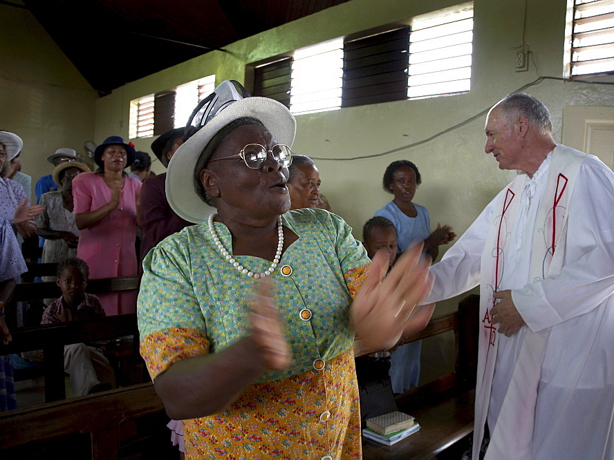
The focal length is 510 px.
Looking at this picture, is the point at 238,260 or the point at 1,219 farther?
the point at 1,219

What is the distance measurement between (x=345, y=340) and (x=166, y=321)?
448mm

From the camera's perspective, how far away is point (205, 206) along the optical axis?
1.58 m

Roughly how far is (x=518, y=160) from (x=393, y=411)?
5.03 feet

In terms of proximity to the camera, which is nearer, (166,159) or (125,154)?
(166,159)

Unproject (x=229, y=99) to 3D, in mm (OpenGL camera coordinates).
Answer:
(-219, 366, -1430)

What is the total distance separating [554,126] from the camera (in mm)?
3911

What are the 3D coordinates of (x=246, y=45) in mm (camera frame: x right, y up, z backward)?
(-777, 2364, -6531)

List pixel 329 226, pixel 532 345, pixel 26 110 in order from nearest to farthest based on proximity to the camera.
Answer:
pixel 329 226 → pixel 532 345 → pixel 26 110

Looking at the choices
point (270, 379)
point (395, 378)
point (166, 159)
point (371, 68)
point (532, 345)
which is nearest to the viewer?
point (270, 379)

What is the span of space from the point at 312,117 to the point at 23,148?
6.50 m

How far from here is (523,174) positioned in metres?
2.91

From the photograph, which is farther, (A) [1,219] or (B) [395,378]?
(B) [395,378]

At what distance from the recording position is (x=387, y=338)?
117 cm

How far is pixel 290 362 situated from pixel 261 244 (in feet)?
1.06

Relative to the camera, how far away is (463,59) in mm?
4547

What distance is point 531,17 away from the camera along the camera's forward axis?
3975 millimetres

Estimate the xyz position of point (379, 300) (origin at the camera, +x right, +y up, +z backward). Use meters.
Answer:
(0.16, -0.16, -1.14)

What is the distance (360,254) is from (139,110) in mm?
8522

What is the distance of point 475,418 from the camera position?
8.94ft

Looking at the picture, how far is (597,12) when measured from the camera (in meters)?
3.82

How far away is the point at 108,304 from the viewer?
3.95m

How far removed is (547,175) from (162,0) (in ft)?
19.4
